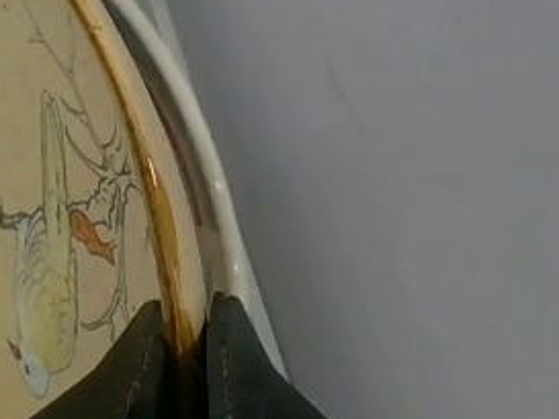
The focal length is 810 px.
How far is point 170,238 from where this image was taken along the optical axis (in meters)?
0.129

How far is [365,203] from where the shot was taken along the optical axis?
1.300ft

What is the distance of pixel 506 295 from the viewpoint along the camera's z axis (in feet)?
1.139

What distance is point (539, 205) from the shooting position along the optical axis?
32.5 cm

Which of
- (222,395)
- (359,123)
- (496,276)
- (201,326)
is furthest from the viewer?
(359,123)

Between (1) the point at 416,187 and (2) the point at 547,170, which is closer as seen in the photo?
(2) the point at 547,170

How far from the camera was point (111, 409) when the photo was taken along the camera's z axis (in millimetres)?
90

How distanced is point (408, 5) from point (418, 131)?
55 mm

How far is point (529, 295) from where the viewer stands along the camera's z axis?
0.338 m

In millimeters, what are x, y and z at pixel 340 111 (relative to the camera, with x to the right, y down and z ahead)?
(29, -47, 393)

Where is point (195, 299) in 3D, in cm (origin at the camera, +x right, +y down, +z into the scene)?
(-1.3, 1.4, 12.8)

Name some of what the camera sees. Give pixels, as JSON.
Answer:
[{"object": "bird drawing", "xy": [48, 289]}]

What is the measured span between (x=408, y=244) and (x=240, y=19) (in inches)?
5.92

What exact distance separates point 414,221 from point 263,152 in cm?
10.4

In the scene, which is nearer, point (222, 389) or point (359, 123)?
point (222, 389)

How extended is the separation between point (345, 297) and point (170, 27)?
0.612 ft

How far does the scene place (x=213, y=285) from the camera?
14.1 centimetres

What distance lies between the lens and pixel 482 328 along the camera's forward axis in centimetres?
36.1
